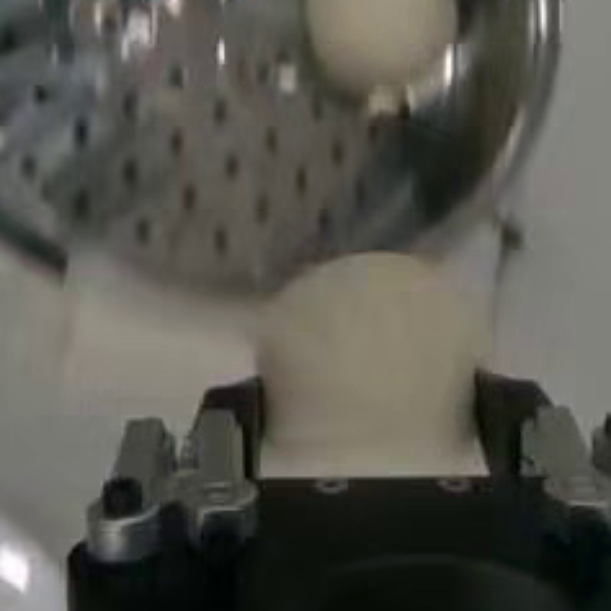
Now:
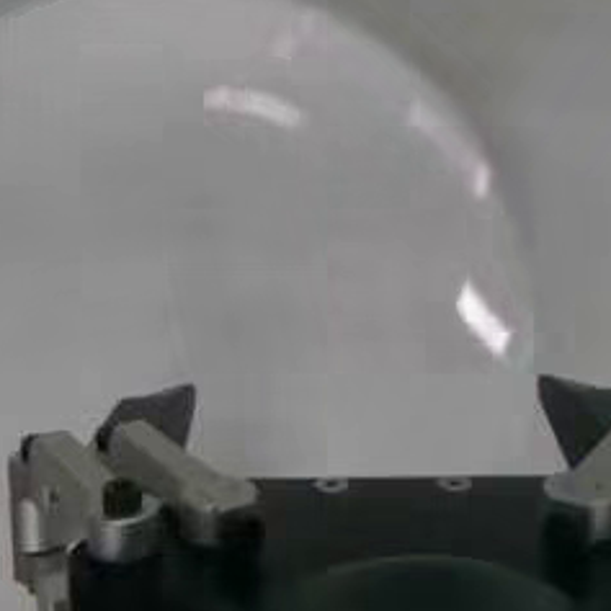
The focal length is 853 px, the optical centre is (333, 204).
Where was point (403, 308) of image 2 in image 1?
out of view
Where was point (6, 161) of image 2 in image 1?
out of view
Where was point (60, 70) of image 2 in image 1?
out of view
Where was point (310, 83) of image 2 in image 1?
out of view
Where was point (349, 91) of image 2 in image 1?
out of view
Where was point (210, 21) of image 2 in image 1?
out of view
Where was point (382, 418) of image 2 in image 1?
out of view
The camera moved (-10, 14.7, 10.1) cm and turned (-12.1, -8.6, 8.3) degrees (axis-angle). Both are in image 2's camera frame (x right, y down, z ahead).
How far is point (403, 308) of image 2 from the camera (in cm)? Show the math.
Same point in image 1: out of view, so can't triangulate
Depth by eye: about 39.1 cm
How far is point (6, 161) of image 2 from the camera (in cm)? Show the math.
Same point in image 1: out of view, so can't triangulate
Depth by eye: about 32.6 cm
